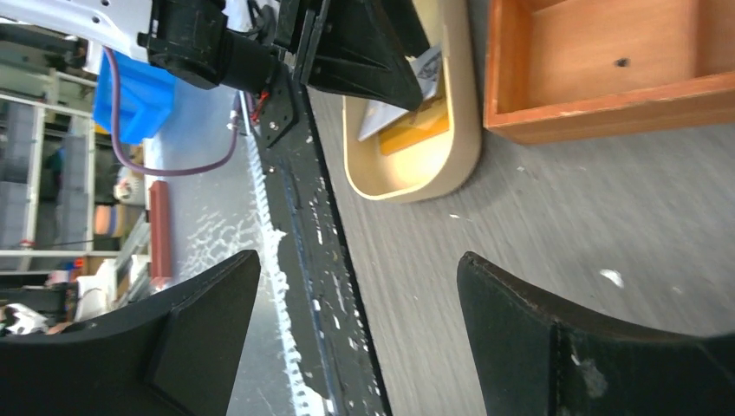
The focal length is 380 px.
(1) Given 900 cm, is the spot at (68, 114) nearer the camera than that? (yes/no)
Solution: yes
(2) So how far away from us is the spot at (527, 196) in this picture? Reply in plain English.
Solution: Depth: 24.0 cm.
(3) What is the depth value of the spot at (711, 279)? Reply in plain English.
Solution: That's 17.4 cm.
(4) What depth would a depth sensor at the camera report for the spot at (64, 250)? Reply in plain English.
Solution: It's roughly 301.6 cm from the lens.
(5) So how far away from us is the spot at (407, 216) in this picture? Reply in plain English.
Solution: Approximately 30.8 cm.
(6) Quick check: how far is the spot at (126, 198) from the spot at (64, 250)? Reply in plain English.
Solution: 60.3 cm
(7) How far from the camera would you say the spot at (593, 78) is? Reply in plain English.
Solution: 21.4 cm or so.
